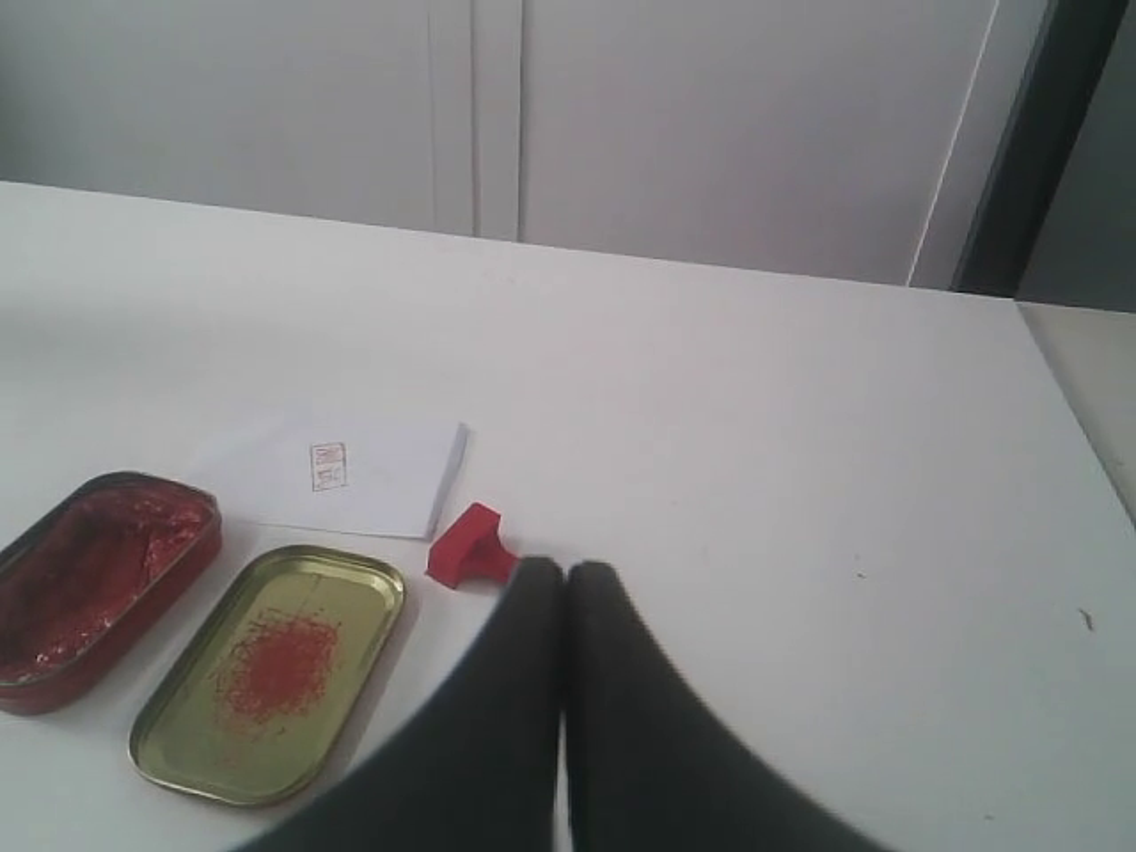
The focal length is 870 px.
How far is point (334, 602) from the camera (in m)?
0.438
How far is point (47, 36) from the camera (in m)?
1.043
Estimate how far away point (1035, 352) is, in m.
0.654
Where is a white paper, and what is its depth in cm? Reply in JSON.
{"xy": [357, 474], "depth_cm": 51.4}
